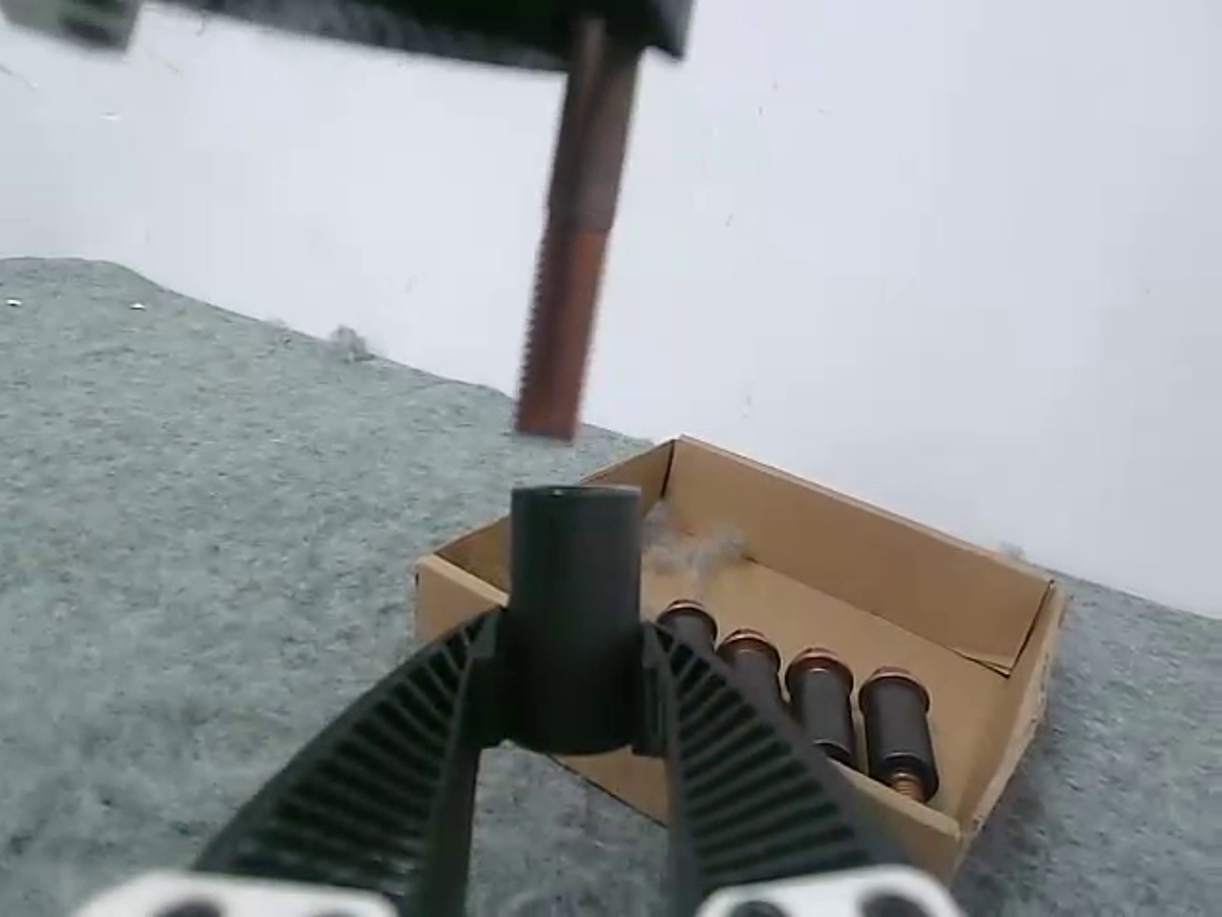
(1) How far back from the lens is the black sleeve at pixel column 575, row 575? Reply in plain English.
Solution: Approximately 12.5 centimeters.
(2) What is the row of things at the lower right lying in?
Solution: an open cardboard box
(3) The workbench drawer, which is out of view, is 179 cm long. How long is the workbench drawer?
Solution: The workbench drawer is 179 cm long.
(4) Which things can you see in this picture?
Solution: I can see a black sleeve held in gripper fingers, a copper-coloured threaded rod, and an open cardboard box holding four dark sleeves with copper-coloured ends.
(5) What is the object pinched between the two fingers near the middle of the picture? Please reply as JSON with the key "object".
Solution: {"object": "black sleeve"}
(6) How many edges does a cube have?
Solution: A cube has 12 edges.
